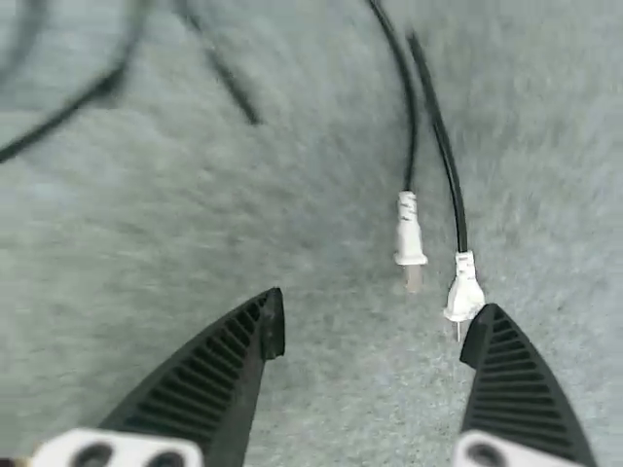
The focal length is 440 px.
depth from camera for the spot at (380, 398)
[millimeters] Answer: 263
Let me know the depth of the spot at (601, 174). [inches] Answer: 10.2
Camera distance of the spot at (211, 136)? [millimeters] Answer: 214
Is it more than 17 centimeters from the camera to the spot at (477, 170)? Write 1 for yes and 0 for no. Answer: 1
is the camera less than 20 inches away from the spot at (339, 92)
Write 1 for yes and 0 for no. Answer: 1
